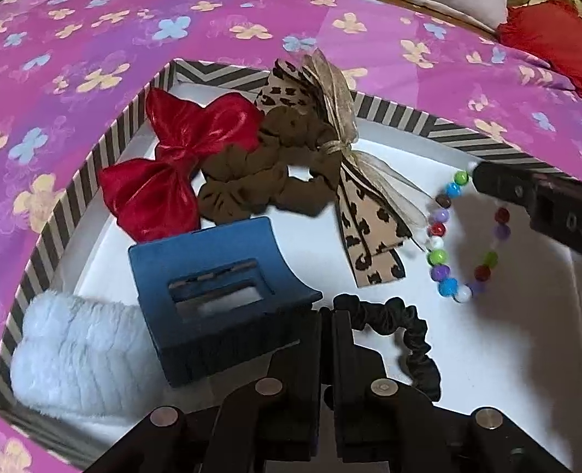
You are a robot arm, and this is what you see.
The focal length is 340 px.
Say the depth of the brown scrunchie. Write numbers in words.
One hundred seventy millimetres.

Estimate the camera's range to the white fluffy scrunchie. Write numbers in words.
Ninety-nine millimetres.

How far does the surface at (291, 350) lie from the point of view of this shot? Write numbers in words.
Ninety-eight millimetres.

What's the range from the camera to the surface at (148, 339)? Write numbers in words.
One hundred fourteen millimetres.

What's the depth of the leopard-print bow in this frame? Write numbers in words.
One hundred sixty millimetres.

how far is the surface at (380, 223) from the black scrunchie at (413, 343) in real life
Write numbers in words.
Sixty millimetres.

